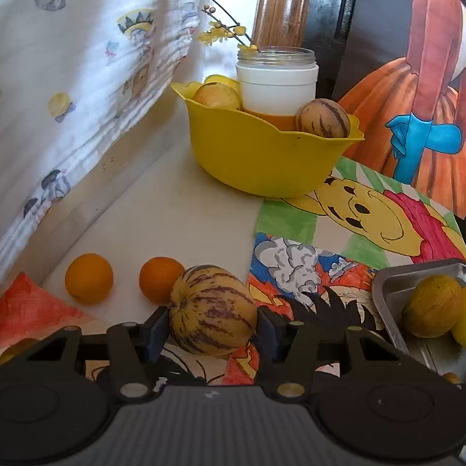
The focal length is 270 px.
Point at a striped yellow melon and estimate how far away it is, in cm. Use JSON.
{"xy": [213, 310], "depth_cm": 12.8}
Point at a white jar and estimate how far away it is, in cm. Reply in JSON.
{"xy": [276, 85], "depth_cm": 20.4}
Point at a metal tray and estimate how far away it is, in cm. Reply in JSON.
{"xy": [387, 289], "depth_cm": 21.0}
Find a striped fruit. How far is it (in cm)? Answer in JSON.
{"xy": [322, 118], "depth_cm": 19.3}
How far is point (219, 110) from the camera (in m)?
0.203
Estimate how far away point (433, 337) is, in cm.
17.9
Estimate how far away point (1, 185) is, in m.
0.098
